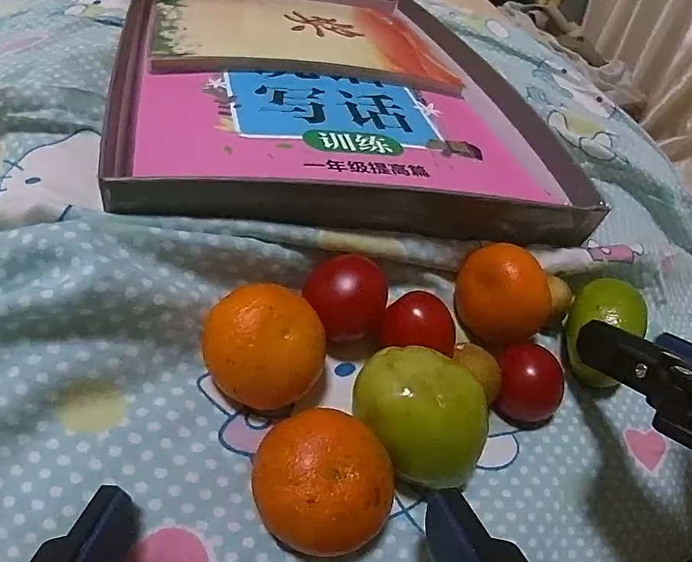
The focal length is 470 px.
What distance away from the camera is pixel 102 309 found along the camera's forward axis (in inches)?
4.70

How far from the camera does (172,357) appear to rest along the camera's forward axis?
137 mm

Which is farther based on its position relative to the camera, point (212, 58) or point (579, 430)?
point (212, 58)

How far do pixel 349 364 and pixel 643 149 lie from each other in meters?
0.433

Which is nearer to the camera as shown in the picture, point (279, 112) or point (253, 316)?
point (253, 316)

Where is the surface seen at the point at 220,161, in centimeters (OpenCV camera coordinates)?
(-5.2, -5.3, 19.4)

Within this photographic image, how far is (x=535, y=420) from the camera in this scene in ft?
0.555

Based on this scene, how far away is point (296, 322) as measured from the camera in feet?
0.451

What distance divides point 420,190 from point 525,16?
1.544m

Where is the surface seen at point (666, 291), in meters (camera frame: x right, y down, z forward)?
(0.204, -0.004, 0.249)

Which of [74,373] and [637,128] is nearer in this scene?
[74,373]

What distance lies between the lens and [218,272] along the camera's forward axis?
5.97 inches

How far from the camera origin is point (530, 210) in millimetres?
190

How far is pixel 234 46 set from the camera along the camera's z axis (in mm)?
257

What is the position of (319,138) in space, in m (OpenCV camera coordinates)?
(-0.011, -0.070, 0.224)

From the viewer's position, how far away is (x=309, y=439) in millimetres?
116

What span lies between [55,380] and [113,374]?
0.018 m

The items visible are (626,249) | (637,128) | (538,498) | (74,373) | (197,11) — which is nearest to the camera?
(74,373)

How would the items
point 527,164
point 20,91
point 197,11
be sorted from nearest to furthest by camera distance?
point 20,91
point 527,164
point 197,11

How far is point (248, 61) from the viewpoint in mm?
251

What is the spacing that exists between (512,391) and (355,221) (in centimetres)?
8.6

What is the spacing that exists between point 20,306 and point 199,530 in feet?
0.262

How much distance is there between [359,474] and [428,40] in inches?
13.75
